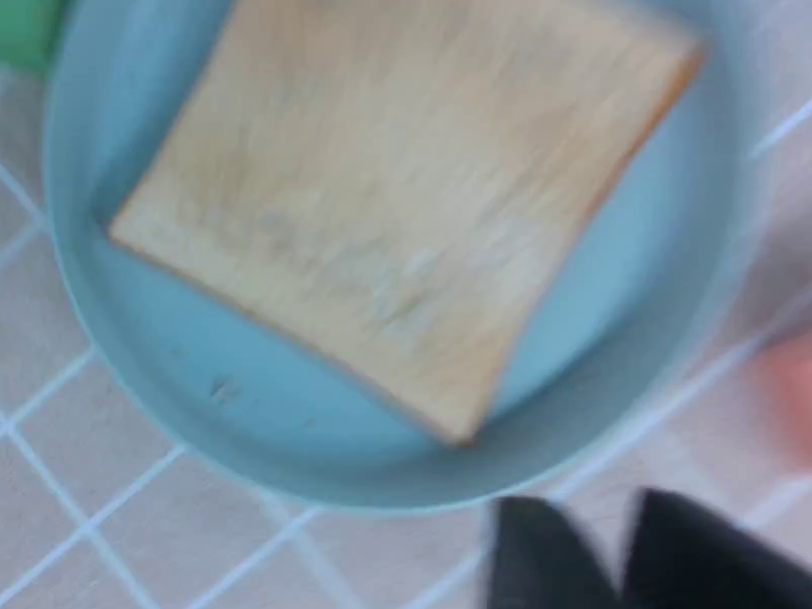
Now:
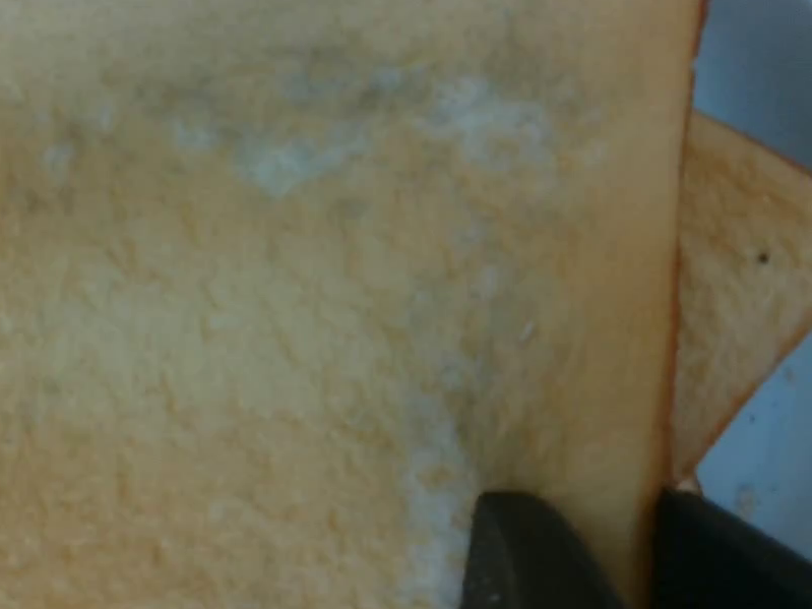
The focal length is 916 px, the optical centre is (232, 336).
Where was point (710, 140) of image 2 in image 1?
out of view
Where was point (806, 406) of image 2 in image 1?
out of view
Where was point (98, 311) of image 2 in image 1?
out of view
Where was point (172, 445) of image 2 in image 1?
out of view
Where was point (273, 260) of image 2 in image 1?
out of view
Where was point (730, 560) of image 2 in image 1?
on the gripper
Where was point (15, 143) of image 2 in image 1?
out of view
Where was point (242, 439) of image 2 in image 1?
out of view
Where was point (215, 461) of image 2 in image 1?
out of view
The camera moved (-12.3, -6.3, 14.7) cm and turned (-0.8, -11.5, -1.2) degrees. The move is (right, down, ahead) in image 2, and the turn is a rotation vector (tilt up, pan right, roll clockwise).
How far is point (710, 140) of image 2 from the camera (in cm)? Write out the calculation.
In image 1: out of view, so can't triangulate
Depth by eye: about 10.9 cm
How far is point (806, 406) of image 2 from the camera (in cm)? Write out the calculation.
In image 1: out of view, so can't triangulate
Depth by eye: about 14.0 cm
